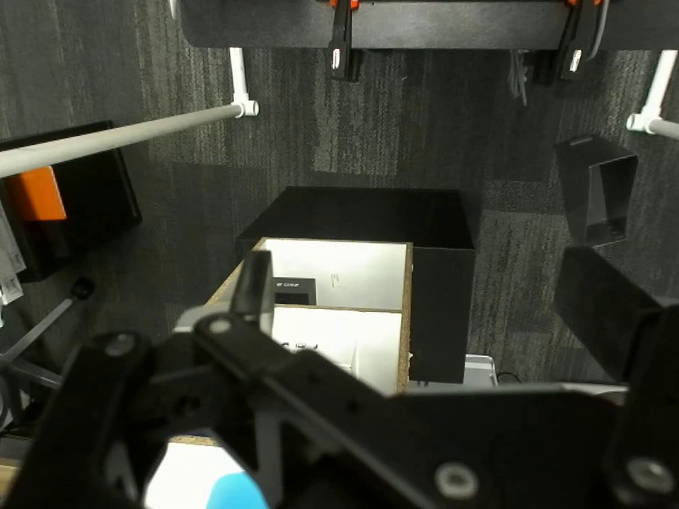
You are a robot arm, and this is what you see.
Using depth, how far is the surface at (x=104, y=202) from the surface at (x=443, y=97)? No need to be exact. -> 87 cm.
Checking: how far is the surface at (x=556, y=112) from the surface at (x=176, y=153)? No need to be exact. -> 94 cm.
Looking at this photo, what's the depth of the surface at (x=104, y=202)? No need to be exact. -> 131 cm.
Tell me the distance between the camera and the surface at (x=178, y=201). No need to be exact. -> 140 cm.
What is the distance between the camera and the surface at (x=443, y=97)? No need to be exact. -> 121 cm.
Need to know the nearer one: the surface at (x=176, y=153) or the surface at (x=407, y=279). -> The surface at (x=407, y=279).
